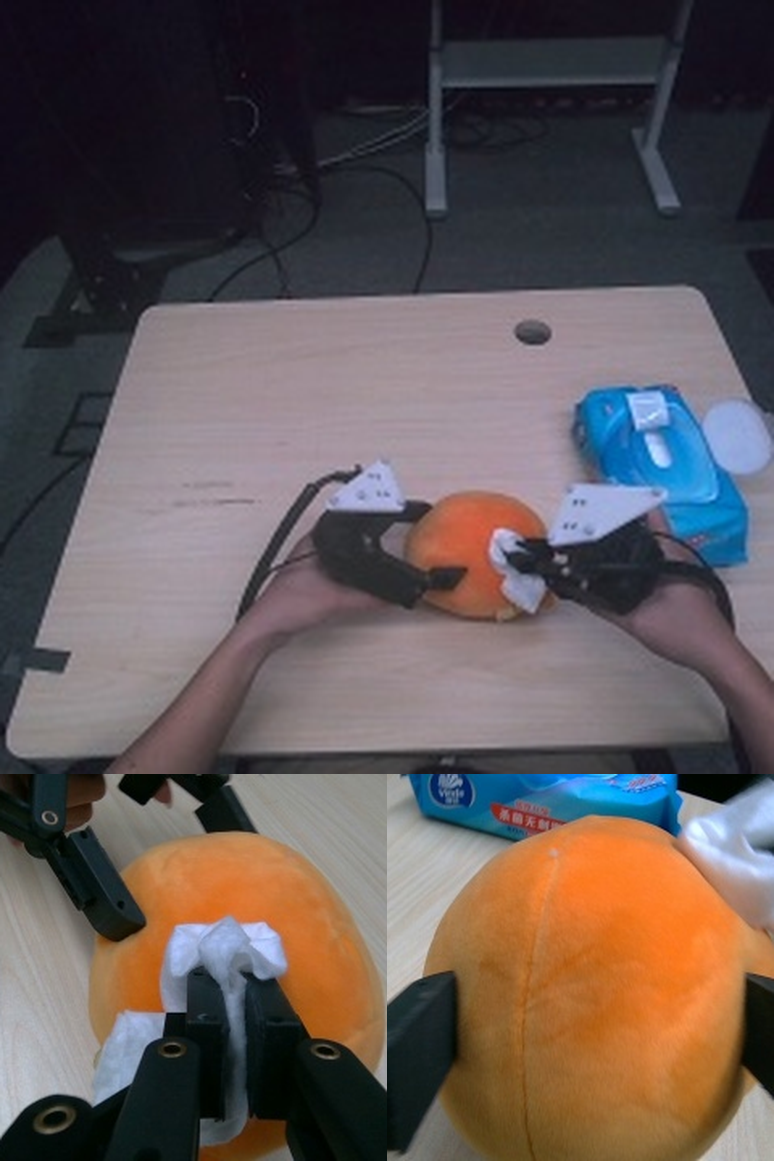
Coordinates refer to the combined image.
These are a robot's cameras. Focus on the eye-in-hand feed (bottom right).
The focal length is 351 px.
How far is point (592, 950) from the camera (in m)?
0.073
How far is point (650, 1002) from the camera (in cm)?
7.3
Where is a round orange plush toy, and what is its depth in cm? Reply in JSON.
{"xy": [594, 992], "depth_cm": 7.3}
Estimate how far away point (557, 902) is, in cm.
7.5
